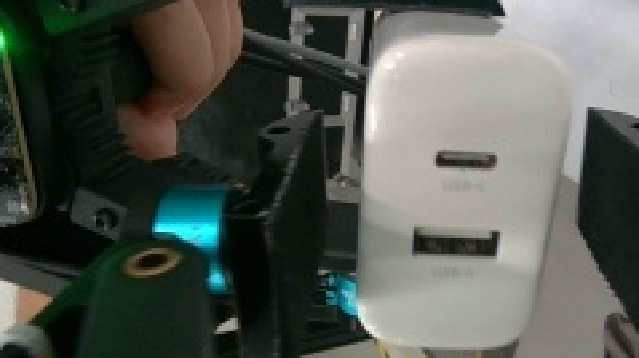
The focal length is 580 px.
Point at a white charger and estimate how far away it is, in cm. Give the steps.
Pixel: (466, 118)
Edges: (364, 174), (556, 193)
Apparent size = sqrt((556 - 364)**2 + (193 - 174)**2) = 193 px
True size ~ 2.9 cm
Depth = focal length * true size / apparent size = 580 * 2.9 / 193 = 8.7 cm
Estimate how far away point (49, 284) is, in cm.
11.7
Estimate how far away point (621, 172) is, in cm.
10.7
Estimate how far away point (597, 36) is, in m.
0.32
